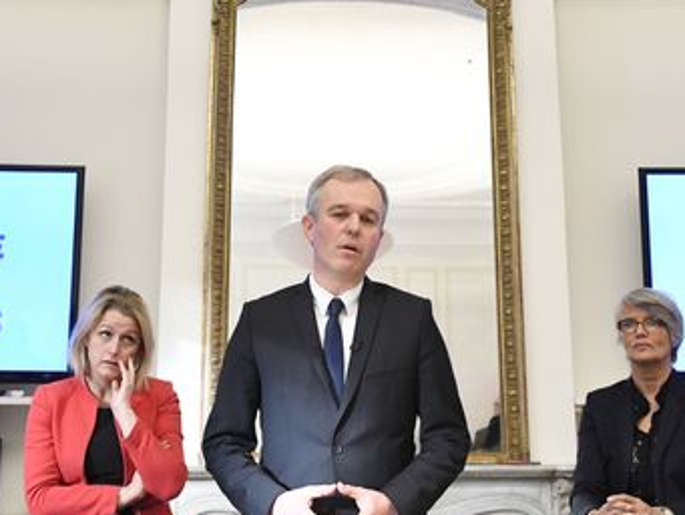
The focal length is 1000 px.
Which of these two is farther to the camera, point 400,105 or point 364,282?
point 400,105

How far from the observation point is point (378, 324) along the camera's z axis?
180 cm

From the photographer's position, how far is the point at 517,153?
150 inches

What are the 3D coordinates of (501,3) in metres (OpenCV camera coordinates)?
(0.62, -1.00, 3.88)

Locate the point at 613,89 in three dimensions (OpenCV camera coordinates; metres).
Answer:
(1.14, -0.70, 4.14)

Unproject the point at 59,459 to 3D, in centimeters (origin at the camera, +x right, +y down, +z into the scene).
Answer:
(-69, 49, 246)

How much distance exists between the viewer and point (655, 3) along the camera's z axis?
4209mm

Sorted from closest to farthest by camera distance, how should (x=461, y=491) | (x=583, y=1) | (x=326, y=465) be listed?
(x=326, y=465) < (x=461, y=491) < (x=583, y=1)

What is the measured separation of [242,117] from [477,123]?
0.90m

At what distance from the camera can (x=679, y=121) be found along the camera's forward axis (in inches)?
163

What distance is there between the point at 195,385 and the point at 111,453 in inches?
43.5

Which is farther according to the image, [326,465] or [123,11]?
[123,11]

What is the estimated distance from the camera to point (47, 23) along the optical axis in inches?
165

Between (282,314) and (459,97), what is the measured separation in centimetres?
222

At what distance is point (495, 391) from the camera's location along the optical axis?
364cm

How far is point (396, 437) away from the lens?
1756 millimetres

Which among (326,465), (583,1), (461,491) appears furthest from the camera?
(583,1)

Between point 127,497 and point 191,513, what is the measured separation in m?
1.14

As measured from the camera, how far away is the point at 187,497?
3489mm

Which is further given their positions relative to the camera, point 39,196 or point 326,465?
point 39,196

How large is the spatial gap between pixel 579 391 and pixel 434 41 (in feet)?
4.85

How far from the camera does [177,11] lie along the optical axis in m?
3.89

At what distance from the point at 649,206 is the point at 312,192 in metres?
2.26
